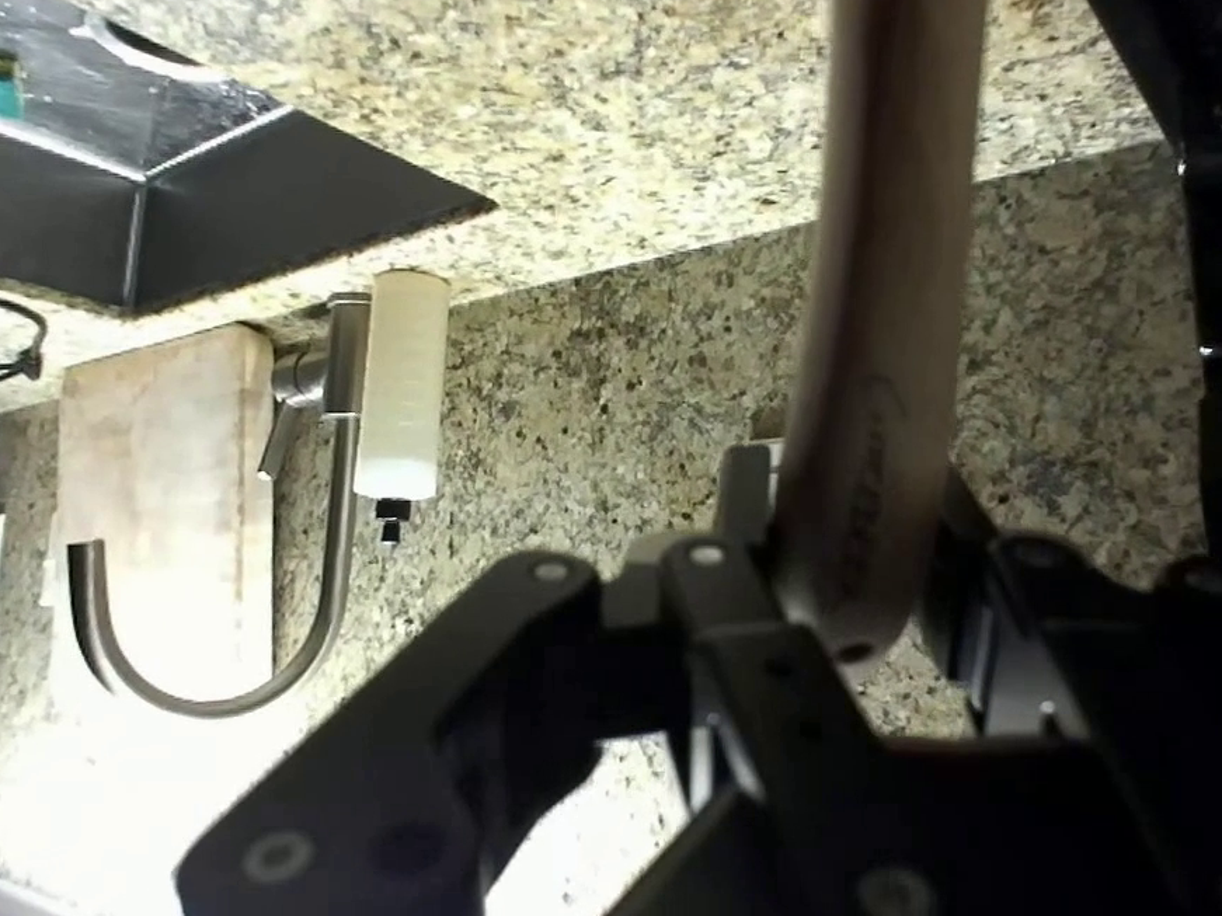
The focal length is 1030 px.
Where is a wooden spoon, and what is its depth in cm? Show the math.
Pixel: (909, 159)
Endpoints: (814, 274), (964, 289)
Size in the image = √((964 − 814)² + (289 − 274)²) = 151 px
Actual size ≈ 2.0 cm
Distance = focal length × actual size / size in the image = 1030 × 2.0 / 151 = 13.6 cm
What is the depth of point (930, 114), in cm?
13.2
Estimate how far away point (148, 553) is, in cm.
103.4
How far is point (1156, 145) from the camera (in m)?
0.567
